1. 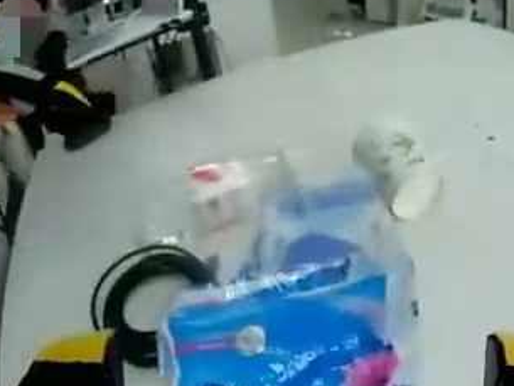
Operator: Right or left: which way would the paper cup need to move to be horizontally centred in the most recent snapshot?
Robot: Left.
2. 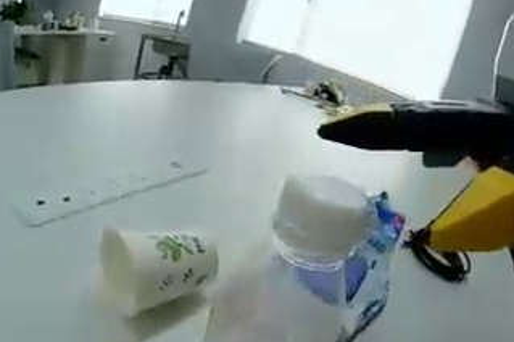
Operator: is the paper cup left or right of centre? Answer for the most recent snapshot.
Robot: Left.
